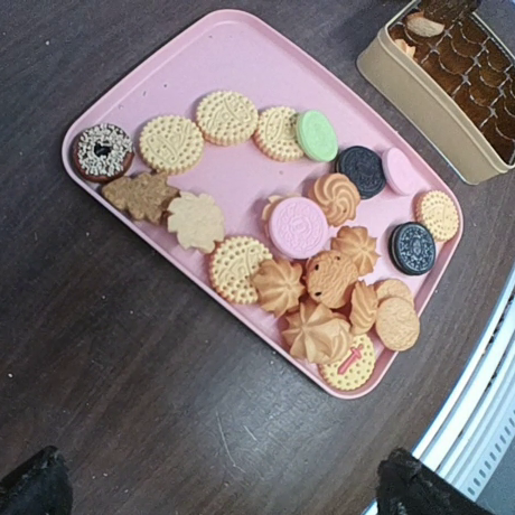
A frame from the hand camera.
### Scanning sideways across the image, starting from which edge, left or right, would the black cookie at (358, 161) turn up later?
(A) left
(B) right
A

### A robot computes the horizontal offset from the tan ridged cookie at (226, 116) to the black cookie at (358, 161) in image pixels, with x increasing rightward. Is that offset positive or negative?
(A) negative
(B) positive
B

